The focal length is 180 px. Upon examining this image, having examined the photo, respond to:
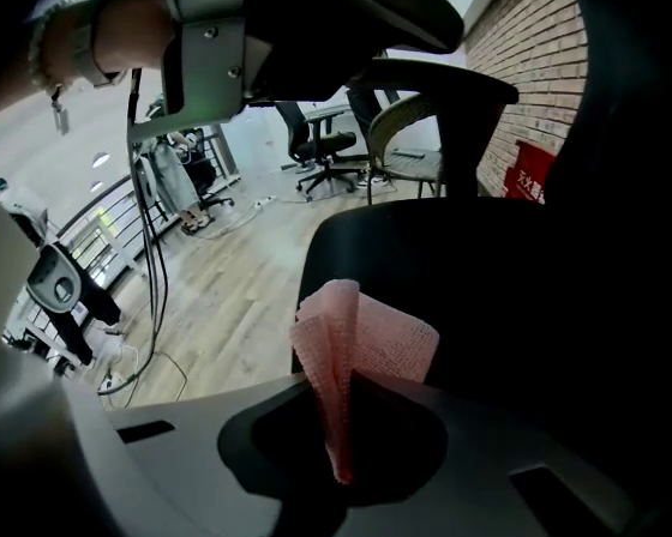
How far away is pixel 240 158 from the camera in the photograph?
3.071 m

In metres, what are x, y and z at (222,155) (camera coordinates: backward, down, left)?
(-3.042, -2.365, 2.332)

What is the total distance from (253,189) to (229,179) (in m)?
1.563

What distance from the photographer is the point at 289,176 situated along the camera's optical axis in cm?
254.6

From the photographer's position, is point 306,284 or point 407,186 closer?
point 306,284

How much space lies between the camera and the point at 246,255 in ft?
3.743

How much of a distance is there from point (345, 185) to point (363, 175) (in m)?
0.282

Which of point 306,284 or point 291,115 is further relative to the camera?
point 291,115

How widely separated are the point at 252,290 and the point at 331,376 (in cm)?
90.3

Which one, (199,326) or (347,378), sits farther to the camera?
(199,326)

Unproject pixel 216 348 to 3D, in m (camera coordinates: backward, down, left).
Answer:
(-0.655, 0.341, 0.518)

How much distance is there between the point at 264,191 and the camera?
7.369 feet

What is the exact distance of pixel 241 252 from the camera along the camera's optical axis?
118.7 centimetres

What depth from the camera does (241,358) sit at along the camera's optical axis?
609 millimetres

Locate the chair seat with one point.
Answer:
[491,288]

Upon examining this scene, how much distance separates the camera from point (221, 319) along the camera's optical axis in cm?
77.2

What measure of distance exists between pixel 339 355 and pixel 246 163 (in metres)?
4.126

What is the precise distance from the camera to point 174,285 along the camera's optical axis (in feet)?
3.467
